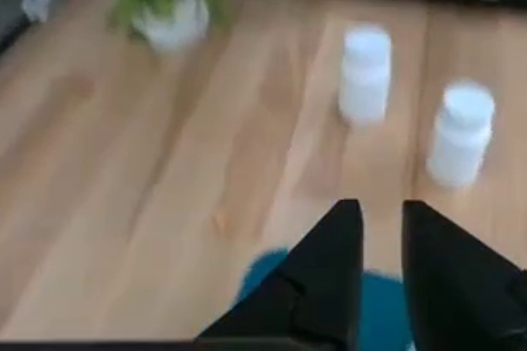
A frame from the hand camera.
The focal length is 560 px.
**To push the bottle located at <464, 121> off the nearer of the photo's left and right edges, which side of it do I poke, left or right?**
left

**If this photo were cropped to just its right half, would most of the bottle located at <464, 121> survive the crop?**
yes

